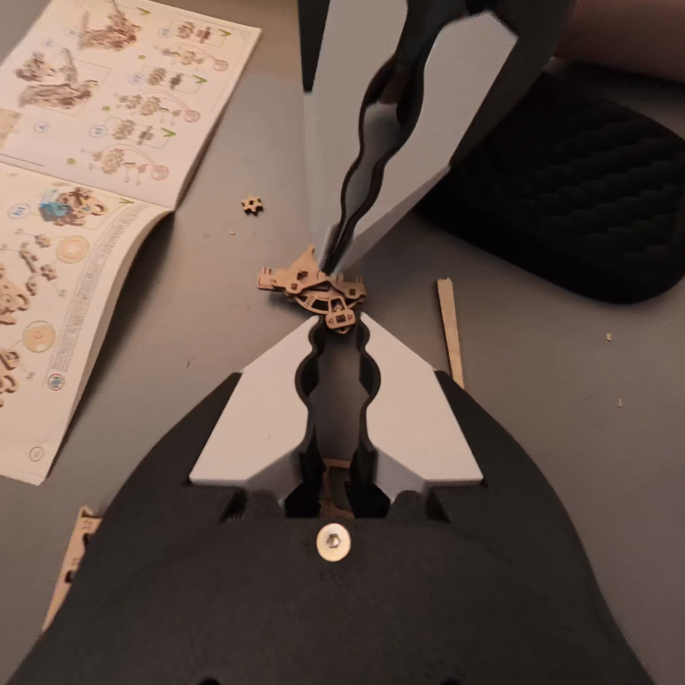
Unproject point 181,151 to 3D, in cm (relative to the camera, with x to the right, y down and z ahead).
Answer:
(-9.7, -11.5, 17.4)

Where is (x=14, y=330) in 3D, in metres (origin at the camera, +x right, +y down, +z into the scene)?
(-0.156, -0.006, 0.137)

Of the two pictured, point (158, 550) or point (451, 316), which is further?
point (451, 316)

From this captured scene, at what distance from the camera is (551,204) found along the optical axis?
15.9 centimetres

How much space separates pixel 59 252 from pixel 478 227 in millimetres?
219

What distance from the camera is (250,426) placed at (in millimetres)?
77

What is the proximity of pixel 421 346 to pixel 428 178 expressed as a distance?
0.263 feet

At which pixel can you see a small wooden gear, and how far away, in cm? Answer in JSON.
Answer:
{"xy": [252, 204], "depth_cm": 17.1}

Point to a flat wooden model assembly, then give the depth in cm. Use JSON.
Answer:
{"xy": [311, 289], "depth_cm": 14.9}

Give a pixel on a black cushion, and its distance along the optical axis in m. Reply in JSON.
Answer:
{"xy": [574, 204], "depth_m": 0.160}

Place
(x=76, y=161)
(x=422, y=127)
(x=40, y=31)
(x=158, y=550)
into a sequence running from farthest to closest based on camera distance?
(x=40, y=31) > (x=76, y=161) > (x=422, y=127) > (x=158, y=550)

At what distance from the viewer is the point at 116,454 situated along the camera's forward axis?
0.135 m

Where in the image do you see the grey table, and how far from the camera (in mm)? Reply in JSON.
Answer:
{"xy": [556, 407], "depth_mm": 152}

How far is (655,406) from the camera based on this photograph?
155 millimetres

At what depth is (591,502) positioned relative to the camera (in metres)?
0.142

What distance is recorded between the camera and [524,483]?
0.206 feet

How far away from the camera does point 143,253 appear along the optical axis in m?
0.161

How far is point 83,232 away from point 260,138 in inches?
4.52

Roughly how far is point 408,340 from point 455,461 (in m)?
0.095

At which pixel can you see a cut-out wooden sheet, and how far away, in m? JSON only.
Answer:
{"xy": [70, 556], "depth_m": 0.118}

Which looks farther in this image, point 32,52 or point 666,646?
point 32,52

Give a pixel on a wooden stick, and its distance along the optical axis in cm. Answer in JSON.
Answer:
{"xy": [450, 333], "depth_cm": 15.5}

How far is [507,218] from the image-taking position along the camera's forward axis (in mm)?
157
